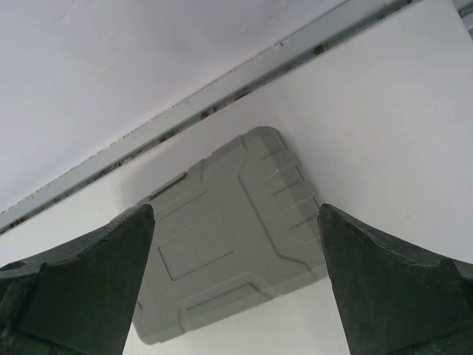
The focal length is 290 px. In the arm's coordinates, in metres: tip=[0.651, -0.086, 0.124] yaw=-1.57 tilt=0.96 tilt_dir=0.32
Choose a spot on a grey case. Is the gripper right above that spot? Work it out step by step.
Grey case: at (235, 245)
Going straight down, the gripper lands at: (268, 201)
Error right in the image ≈ -0.025 m
Error up in the image ≈ -0.034 m
Image right, in the arm's axes = (cos(yaw), sin(yaw)) = (cos(-1.57), sin(-1.57)) = (0.001, -1.000)
Image up, in the arm's axes = (-sin(yaw), cos(yaw)) = (1.000, 0.001)
Move = error right × image right + error up × image up = -0.025 × (0.001, -1.000) + (-0.034) × (1.000, 0.001) = (-0.034, 0.025) m
Goal = tip + move = (0.651, -0.086) + (-0.034, 0.025) = (0.617, -0.061) m
Distance to move = √((-0.034)² + 0.025²) = 0.042 m
Lined up (within 0.02 m)? 0.042 ≥ 0.02, so no
